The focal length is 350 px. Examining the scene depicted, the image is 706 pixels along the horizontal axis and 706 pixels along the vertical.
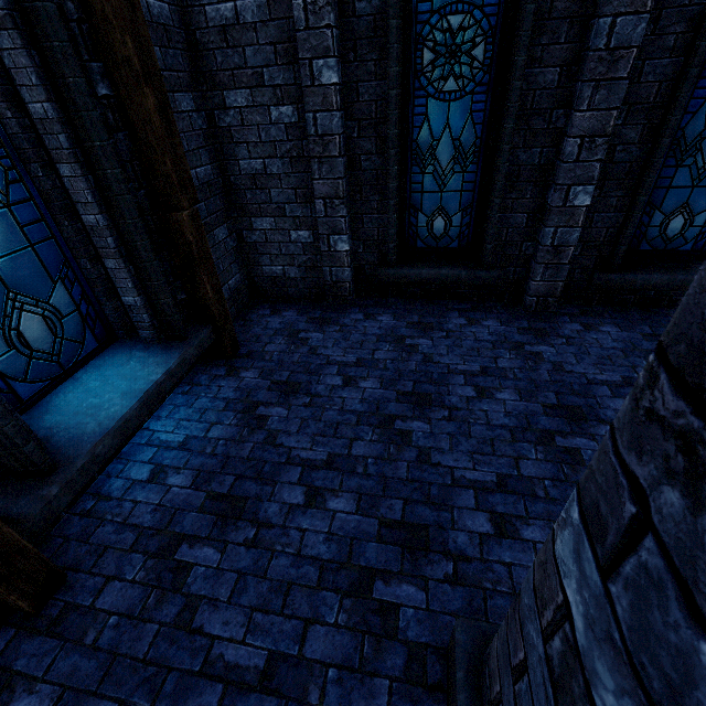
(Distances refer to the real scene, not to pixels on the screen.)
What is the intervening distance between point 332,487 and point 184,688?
4.93ft

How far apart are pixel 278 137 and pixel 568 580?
202 inches

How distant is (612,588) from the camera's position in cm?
64

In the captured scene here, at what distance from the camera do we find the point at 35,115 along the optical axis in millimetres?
2635

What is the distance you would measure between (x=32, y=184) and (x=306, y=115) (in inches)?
113

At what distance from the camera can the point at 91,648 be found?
2.23m

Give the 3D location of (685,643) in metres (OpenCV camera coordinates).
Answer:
(0.45, 0.39, 0.47)

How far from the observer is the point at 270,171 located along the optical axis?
4762mm

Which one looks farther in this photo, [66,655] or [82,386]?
[82,386]

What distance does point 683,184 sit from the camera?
4.36 metres

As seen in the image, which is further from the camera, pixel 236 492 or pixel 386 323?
pixel 386 323

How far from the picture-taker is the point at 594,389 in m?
3.81

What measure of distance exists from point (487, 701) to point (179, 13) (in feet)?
20.4

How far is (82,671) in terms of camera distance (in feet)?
7.02

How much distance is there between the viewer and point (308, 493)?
301cm

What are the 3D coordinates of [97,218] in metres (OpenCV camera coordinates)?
(-2.21, -1.16, 3.06)

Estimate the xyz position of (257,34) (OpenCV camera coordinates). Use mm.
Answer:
(-1062, -3543, 3930)

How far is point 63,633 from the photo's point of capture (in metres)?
2.30

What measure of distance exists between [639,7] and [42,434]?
640cm

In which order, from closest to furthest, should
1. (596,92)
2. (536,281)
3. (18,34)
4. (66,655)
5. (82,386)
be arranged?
(66,655) → (18,34) → (82,386) → (596,92) → (536,281)

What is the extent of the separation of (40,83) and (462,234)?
15.4 feet

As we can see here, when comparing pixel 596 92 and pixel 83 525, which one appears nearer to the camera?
pixel 83 525

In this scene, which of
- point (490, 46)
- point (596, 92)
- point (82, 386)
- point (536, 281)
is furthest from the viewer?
point (536, 281)
